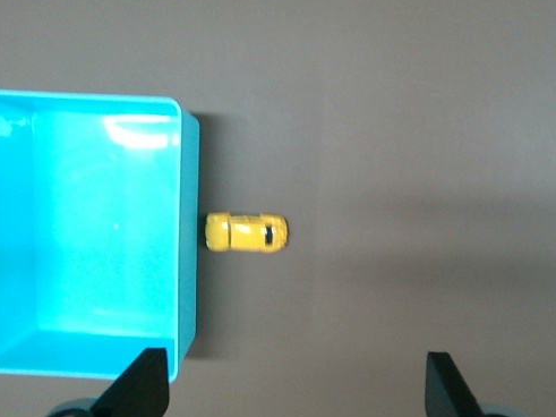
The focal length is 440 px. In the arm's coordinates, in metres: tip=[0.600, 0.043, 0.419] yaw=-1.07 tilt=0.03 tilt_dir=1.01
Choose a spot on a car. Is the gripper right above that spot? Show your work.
Car: pixel (262, 233)
Spot straight below the gripper: (322, 237)
Offset right in the picture ~ -0.074 m
Offset up in the picture ~ 0.010 m
Picture right, in the arm's axes = (cos(yaw), sin(yaw)) = (cos(-1.07), sin(-1.07)) = (0.480, -0.877)
Picture up, in the arm's axes = (-sin(yaw), cos(yaw)) = (0.877, 0.480)
Move = offset right * picture right + offset up * picture up = -0.074 * (0.480, -0.877) + 0.010 * (0.877, 0.480) = (-0.027, 0.070) m
Goal = tip + move = (0.600, 0.043) + (-0.027, 0.070) = (0.573, 0.113) m
Length of the move = sqrt((-0.027)**2 + 0.070**2) = 0.075 m
Lined up (within 0.02 m)? 0.075 >= 0.02, so no
